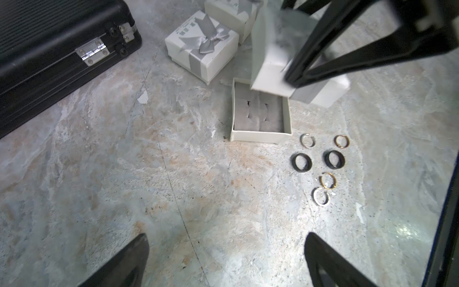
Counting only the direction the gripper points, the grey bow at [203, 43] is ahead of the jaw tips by 0.186 m.
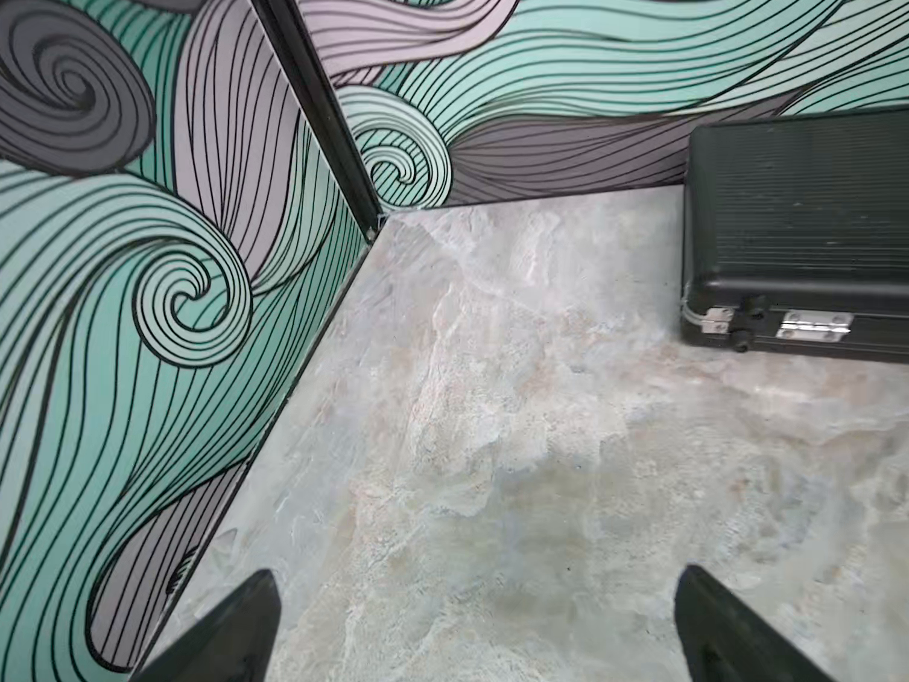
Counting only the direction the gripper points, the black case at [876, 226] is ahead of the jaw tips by 0.193 m.
